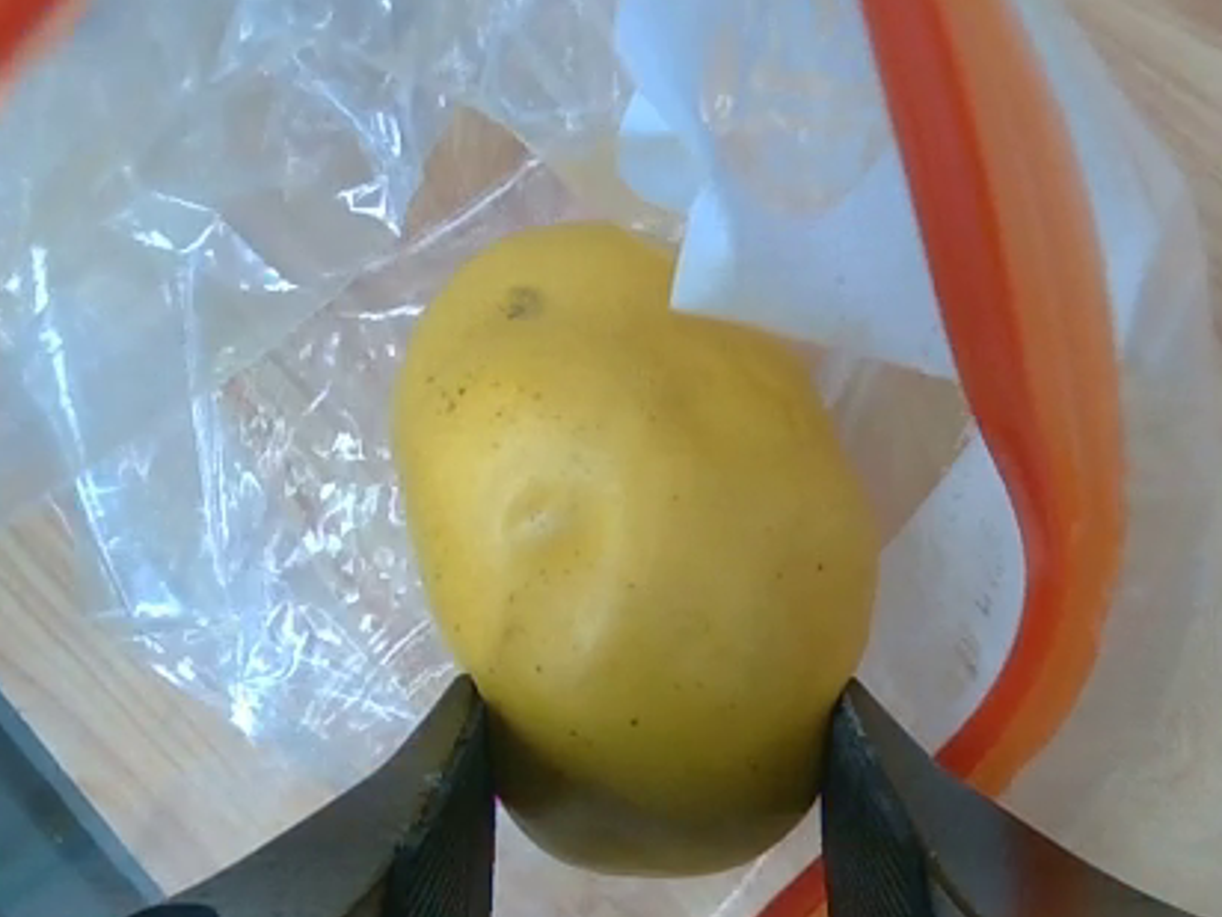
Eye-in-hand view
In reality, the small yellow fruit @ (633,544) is 51 mm wide.
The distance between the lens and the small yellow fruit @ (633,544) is 120 mm.
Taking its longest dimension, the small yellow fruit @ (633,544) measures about 79 mm.
